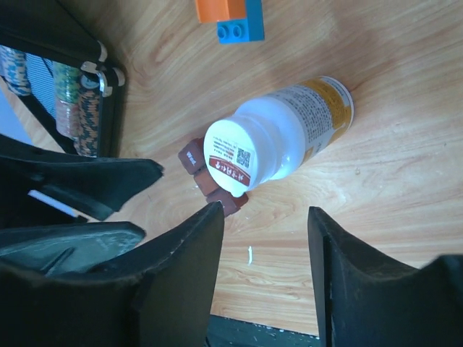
Measured from the fingertips, the white cap is 3.1 cm away.
The bottle is positioned to the gripper's right.
